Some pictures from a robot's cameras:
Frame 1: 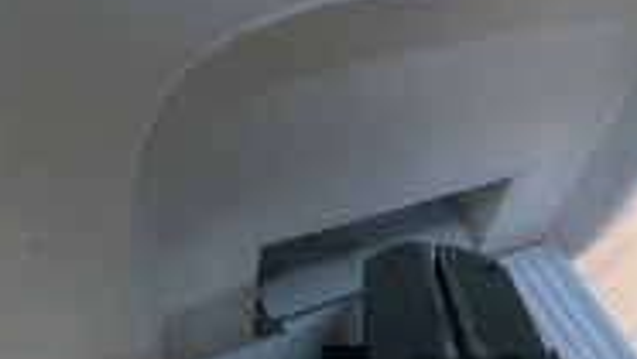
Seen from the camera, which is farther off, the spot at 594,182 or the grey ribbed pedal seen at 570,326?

The spot at 594,182

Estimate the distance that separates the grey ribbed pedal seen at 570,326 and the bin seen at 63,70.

0.073 m

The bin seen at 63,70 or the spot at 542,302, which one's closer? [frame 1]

The bin seen at 63,70

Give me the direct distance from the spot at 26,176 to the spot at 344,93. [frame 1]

0.031 m

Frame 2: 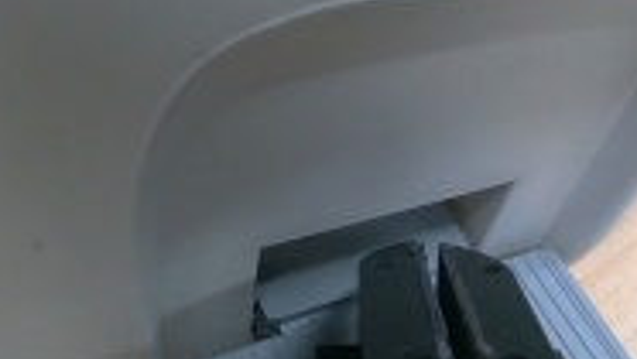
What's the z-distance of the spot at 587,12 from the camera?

0.077 m

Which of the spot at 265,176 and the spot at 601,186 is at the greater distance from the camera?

The spot at 601,186

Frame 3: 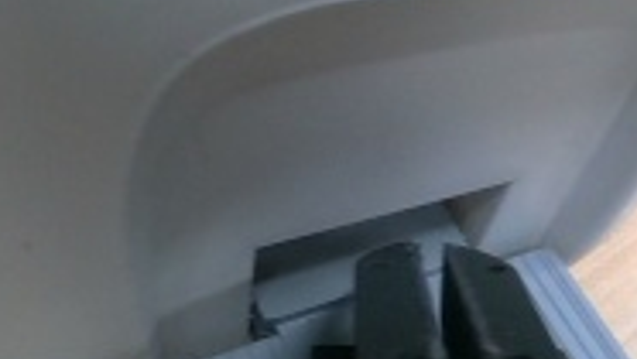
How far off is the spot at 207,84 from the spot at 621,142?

0.073 m

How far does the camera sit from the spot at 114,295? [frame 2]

0.078 m

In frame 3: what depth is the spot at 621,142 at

0.111 m

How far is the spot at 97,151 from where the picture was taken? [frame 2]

0.063 m

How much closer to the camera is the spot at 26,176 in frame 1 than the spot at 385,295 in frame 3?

0.023 m

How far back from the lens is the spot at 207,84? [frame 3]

0.063 m

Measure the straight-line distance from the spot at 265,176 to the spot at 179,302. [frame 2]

0.019 m

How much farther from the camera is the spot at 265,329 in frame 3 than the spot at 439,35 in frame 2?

0.027 m

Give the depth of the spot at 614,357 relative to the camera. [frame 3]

0.095 m

